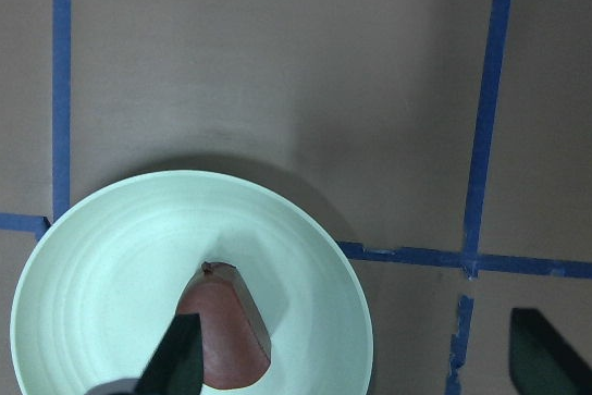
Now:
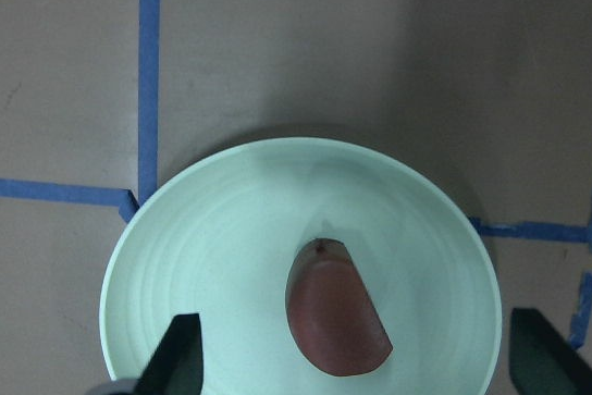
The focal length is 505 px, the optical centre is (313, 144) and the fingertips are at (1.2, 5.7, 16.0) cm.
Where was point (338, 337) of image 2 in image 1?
[221, 353]
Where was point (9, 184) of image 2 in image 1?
out of view
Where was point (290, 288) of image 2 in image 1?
[179, 307]
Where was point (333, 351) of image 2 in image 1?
[216, 365]
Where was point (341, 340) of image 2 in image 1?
[223, 355]
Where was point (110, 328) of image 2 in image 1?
[21, 345]
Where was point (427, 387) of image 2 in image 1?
out of view
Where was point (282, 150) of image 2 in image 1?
[178, 181]
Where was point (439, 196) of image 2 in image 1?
[314, 226]
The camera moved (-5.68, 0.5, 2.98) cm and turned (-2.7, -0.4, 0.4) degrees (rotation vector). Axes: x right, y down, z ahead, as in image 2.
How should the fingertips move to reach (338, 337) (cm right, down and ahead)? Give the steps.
Match in image 1: (221, 353)
Lens distortion: small
Without the rotation = (221, 353) rotated by (2.7, 0.4, -0.4) degrees = (228, 326)
Shift in x = 228 - 338 = -110 px
Pixels from centre = 228 - 313 = -85 px
Depth = (focal length · move right - pixels from centre · move ahead) / shift = (505 · (-5.68) - (-85) · 2.98) / (-110) = (-2868.4 - (-253.3)) / (-110) = -2615.1 / (-110) = 23.8 cm
Right of the camera = (x - centre x) · depth / focal length = (338 - 313) · 23.8 / 505 = 1.2 cm
Down from the camera = (y - centre y) · depth / focal length = (337 - 144) · 23.8 / 505 = 9.1 cm
From the fingertips = (right, down, depth) - fingertips = (1.2, 9.1, 23.8) - (1.2, 5.7, 16.0) = (0.0, 3.4, 7.8) cm
Between the fingers? no
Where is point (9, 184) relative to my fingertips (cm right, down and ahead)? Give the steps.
Match in image 1: out of view, so can't triangulate
Depth ≈ 26.6 cm
Right of the camera = (x - centre x) · depth / focal length = (9 - 313) · 26.6 / 505 = -16.0 cm
Down from the camera = (y - centre y) · depth / focal length = (184 - 144) · 26.6 / 505 = 2.1 cm
From the fingertips = (right, down, depth) - fingertips = (-16.0, 2.1, 26.6) - (1.2, 5.7, 16.0) = (-17.2, -3.6, 10.6) cm
Between the fingers? no
